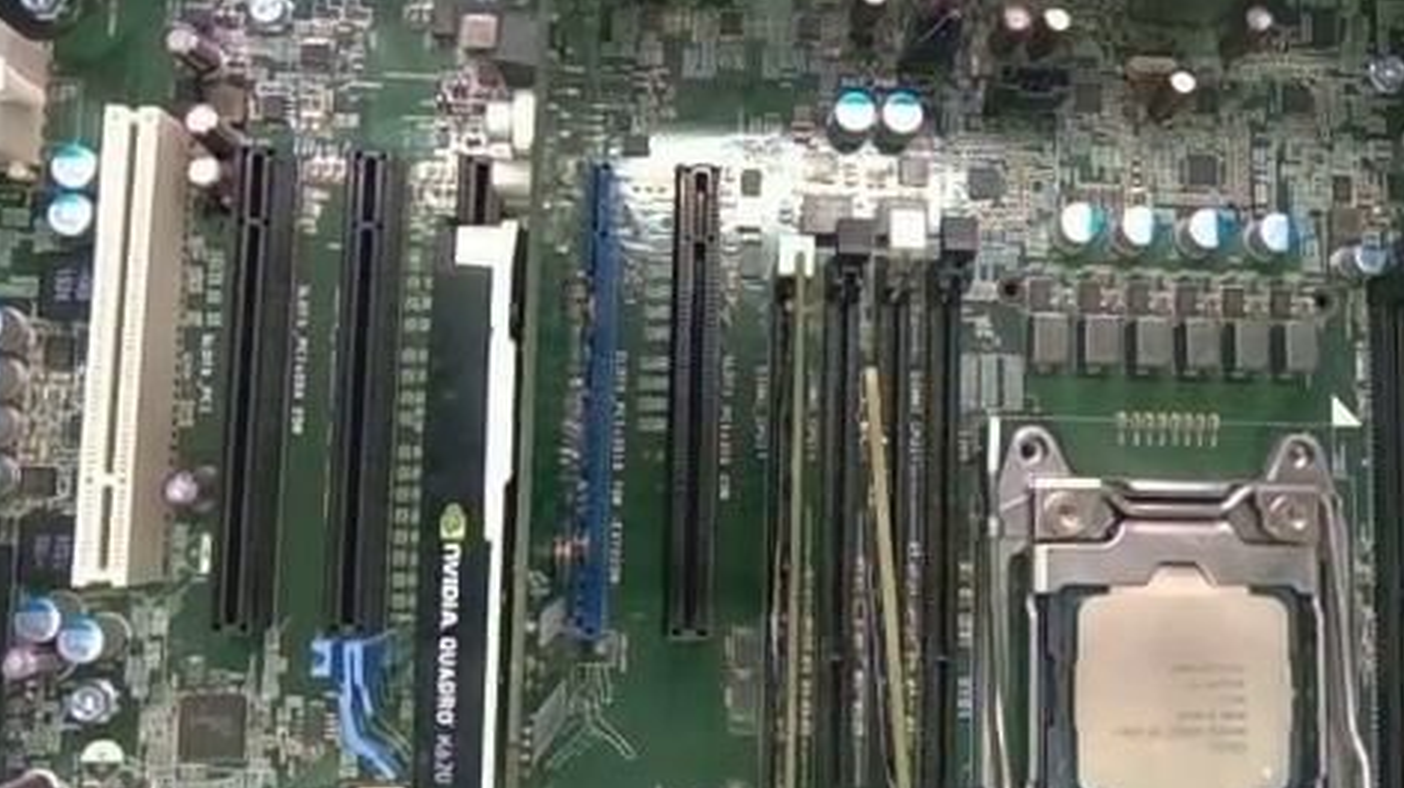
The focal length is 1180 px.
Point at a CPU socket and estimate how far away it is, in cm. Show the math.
Position in the image: (1173, 753)
Endpoints: (978, 674), (1359, 688)
Span in the image = √((1359 − 978)² + (688 − 674)²) = 381 px
Physical span ≈ 7.7 cm
Distance from the camera = focal length × physical span / span in the image = 1180 × 7.7 / 381 = 23.8 cm
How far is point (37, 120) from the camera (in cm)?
21.8
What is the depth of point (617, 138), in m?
0.233
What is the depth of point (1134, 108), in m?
0.244
